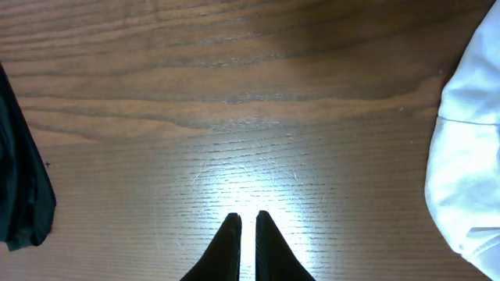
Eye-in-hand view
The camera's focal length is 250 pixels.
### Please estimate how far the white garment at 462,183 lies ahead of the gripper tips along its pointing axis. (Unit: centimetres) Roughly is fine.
6 cm

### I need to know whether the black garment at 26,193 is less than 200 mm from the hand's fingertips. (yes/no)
No

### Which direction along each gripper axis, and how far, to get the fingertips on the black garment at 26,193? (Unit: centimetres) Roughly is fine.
21 cm left, then 7 cm down, then 12 cm forward

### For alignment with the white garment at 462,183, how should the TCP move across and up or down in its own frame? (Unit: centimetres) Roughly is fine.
14 cm right, then 2 cm down

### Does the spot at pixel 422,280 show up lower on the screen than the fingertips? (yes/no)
Yes

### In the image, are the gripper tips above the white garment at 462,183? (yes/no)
No

